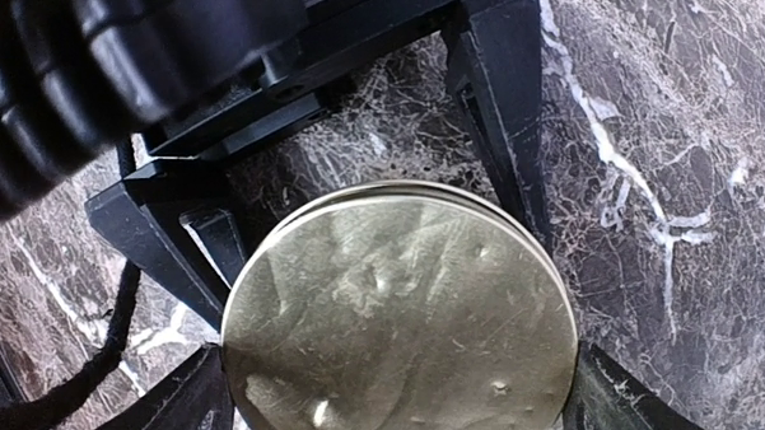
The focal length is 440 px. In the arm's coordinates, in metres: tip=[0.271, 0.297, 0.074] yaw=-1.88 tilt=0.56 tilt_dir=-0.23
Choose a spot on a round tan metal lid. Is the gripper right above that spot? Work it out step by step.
Round tan metal lid: at (400, 321)
Going straight down, the gripper lands at: (396, 372)
Gap right in the picture ≈ 0.001 m
Gap up in the picture ≈ 0.015 m
Picture right, in the arm's axes = (cos(yaw), sin(yaw)) = (cos(-1.88), sin(-1.88)) = (-0.304, -0.953)
Picture up, in the arm's axes = (-sin(yaw), cos(yaw)) = (0.953, -0.304)
Move = gap right * picture right + gap up * picture up = 0.001 * (-0.304, -0.953) + 0.015 * (0.953, -0.304) = (0.014, -0.006) m
Goal = tip + move = (0.271, 0.297) + (0.014, -0.006) = (0.285, 0.291) m
Length of the move = sqrt(0.014^2 + (-0.006)^2) = 0.015 m
Lined up (within 0.02 m)? 0.015 < 0.02, so yes
